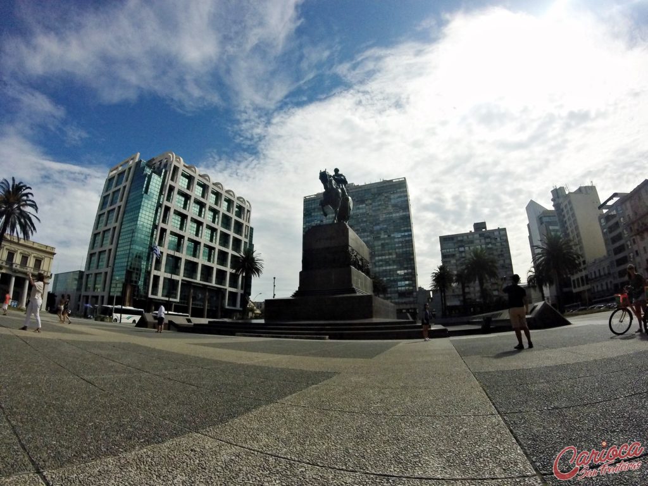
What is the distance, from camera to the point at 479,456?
5.54 ft

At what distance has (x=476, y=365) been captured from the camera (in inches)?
178

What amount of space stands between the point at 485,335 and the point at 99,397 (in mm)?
12428

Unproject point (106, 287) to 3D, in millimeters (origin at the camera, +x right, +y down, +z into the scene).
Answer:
(-37619, 7721, 52094)

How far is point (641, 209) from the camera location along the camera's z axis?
60.1 meters

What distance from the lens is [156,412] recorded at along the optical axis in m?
2.46

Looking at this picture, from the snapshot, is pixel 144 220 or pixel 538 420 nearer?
pixel 538 420

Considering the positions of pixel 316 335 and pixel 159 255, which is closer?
pixel 316 335

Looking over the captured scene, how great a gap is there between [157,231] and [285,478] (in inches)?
2382

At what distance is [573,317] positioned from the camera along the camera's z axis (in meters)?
23.1

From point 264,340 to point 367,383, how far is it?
7931mm

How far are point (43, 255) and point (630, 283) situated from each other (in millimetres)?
77858

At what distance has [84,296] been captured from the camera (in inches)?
2235

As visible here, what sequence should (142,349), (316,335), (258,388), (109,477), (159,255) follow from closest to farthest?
(109,477), (258,388), (142,349), (316,335), (159,255)

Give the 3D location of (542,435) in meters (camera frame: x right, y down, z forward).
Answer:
(1.37, 1.21, 1.89)

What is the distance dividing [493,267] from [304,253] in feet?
179

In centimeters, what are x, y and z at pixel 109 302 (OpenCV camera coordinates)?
(-3667, 1021, 5138)

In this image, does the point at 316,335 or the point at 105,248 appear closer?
the point at 316,335

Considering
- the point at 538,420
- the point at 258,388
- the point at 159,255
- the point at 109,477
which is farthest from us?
the point at 159,255

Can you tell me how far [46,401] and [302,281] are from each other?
15058mm

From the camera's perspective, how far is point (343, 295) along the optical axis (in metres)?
15.8

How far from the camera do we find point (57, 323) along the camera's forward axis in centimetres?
1435

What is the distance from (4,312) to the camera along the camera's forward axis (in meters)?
17.4
